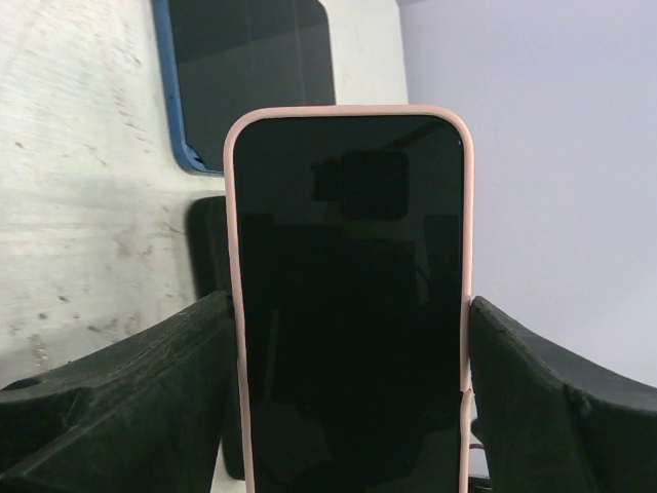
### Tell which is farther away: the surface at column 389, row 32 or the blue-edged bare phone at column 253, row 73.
the surface at column 389, row 32

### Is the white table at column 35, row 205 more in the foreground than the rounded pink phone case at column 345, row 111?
no

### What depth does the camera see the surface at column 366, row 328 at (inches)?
5.3 inches

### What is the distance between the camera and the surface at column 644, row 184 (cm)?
69.4 centimetres

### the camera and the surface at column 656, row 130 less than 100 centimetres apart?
yes

